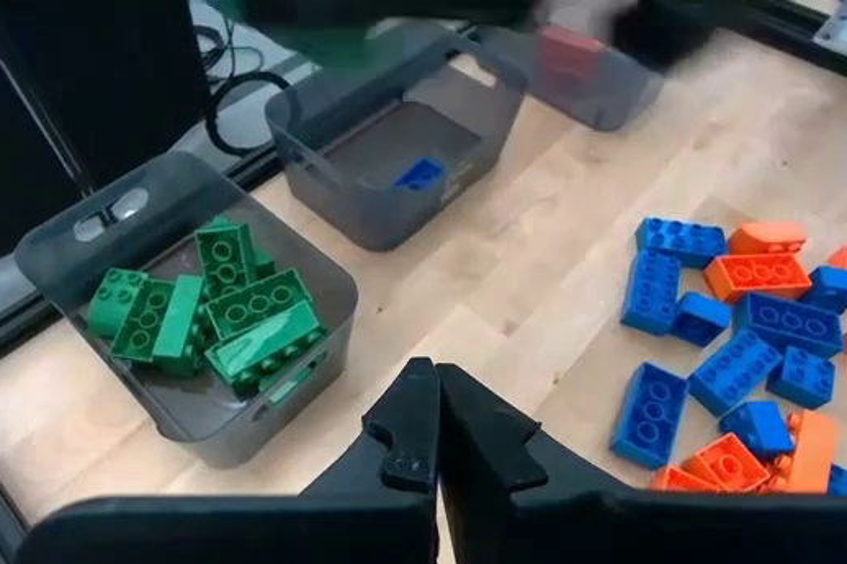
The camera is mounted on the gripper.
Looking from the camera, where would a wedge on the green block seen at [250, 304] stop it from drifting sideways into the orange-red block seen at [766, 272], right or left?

right

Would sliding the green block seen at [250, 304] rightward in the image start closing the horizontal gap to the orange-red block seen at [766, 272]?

yes

